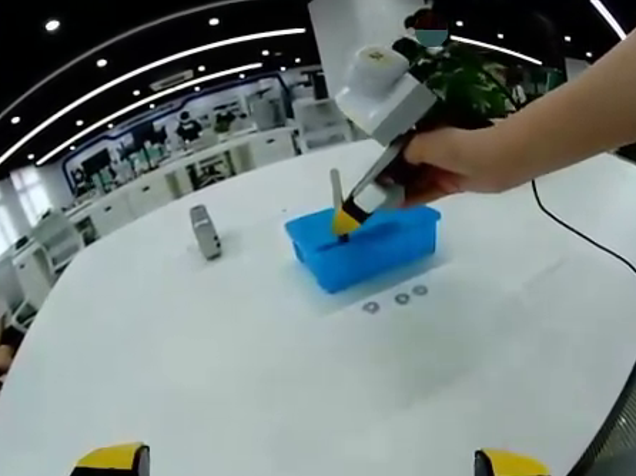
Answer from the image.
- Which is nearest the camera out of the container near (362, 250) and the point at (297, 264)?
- the container near (362, 250)
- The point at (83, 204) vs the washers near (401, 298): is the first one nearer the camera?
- nope
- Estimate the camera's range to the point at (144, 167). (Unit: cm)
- about 462.0 centimeters
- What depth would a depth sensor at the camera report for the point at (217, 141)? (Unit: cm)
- about 416.2 centimeters
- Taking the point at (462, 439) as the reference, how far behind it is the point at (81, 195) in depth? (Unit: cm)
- about 396.1 centimeters
